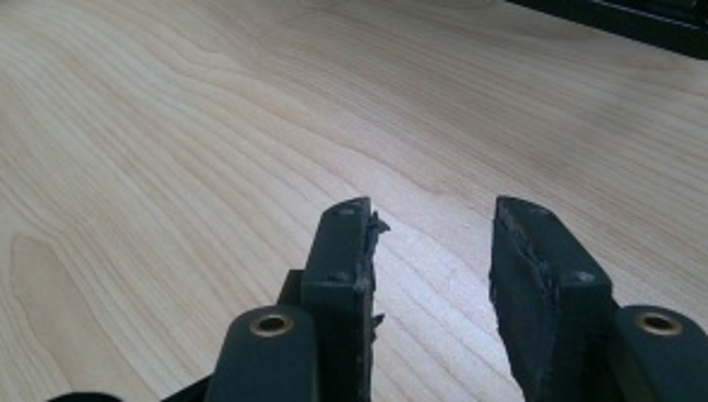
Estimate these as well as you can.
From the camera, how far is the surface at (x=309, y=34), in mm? 264 mm
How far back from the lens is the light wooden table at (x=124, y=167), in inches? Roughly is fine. 10 in
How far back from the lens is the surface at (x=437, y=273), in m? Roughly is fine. 0.17 m
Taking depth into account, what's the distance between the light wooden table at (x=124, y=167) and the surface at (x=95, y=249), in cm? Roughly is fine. 4 cm
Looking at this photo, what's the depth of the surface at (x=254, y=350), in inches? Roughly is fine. 3 in
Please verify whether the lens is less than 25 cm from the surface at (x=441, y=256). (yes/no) Yes
